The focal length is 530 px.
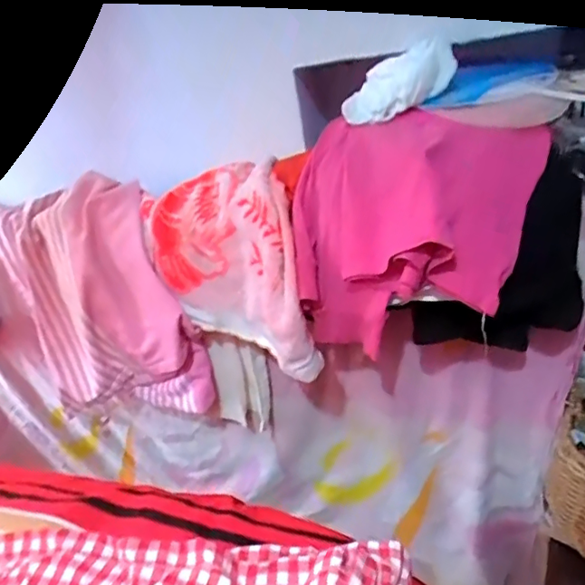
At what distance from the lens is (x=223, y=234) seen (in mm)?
727

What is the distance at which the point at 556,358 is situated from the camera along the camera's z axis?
69.9 centimetres

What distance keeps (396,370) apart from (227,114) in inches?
24.64

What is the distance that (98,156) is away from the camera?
1.282 m

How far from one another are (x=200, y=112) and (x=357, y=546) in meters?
0.916

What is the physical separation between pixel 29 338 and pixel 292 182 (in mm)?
627

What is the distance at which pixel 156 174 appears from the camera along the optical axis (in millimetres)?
1257

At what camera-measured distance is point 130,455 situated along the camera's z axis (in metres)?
1.095

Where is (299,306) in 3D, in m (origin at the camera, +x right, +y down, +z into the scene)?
(0.008, 0.016, 0.612)

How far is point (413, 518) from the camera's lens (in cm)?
91.8

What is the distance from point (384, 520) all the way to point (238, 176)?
658 millimetres

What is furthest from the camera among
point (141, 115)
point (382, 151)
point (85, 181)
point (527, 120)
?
point (141, 115)

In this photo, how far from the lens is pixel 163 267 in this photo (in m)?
0.748

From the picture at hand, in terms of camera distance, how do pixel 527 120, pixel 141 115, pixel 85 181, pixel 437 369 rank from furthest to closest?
pixel 141 115 → pixel 85 181 → pixel 437 369 → pixel 527 120

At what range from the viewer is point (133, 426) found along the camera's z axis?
1.038 meters

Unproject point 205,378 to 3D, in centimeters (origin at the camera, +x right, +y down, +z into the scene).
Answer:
(-13.7, 13.5, 83.6)

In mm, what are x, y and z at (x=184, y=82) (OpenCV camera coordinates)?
(-223, -431, 1101)

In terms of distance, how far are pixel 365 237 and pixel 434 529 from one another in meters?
0.606

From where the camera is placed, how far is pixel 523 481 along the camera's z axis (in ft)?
2.777

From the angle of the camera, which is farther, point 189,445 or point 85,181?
point 189,445

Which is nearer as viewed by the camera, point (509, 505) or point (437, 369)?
point (437, 369)

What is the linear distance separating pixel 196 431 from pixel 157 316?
315 millimetres

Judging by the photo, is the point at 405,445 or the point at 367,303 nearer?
the point at 367,303
